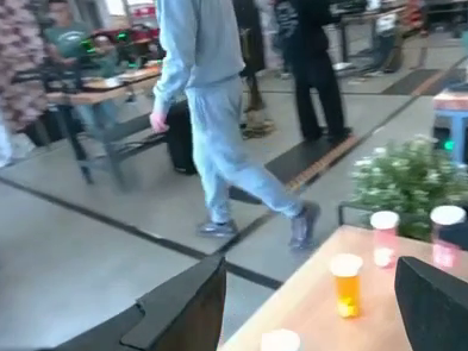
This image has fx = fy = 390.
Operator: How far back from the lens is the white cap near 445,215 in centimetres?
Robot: 42.3 centimetres.
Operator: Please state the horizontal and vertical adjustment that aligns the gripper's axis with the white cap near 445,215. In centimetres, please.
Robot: Right by 16.7 centimetres, down by 9.7 centimetres.
